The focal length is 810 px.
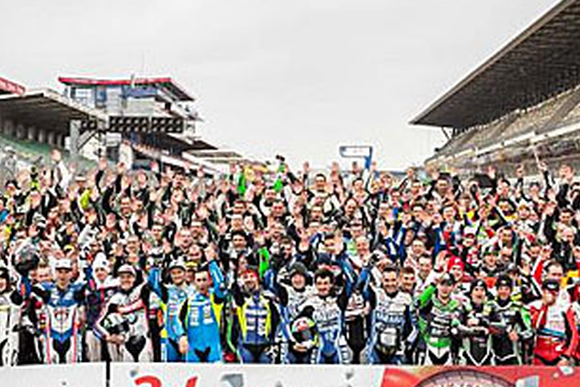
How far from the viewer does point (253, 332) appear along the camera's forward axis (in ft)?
26.1

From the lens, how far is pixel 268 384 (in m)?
6.73

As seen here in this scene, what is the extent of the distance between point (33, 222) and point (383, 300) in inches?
254

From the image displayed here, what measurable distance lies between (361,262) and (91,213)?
212 inches

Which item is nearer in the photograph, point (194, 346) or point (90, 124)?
point (194, 346)

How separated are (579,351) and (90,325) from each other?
188 inches

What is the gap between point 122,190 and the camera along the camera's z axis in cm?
1388

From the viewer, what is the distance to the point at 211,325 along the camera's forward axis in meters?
7.97

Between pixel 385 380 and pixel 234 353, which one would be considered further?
pixel 234 353

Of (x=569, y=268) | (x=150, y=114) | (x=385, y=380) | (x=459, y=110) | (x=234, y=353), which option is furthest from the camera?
(x=459, y=110)

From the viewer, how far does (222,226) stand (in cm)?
1139

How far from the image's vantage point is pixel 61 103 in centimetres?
3574

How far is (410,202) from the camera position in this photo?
12433 mm

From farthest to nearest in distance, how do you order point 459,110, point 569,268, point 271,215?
point 459,110 > point 271,215 > point 569,268

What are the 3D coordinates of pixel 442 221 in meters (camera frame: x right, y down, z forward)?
(2.21, 0.39, 11.57)

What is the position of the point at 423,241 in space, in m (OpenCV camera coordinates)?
(1.74, 0.62, 10.45)

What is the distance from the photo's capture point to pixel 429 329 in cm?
777

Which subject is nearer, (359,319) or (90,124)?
(359,319)

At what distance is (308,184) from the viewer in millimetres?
13678

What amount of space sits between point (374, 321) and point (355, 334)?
0.24 m

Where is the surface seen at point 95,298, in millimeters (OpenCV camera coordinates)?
(-1946, 1052, 8699)

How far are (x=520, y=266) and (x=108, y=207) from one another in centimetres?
675

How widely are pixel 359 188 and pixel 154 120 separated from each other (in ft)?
110
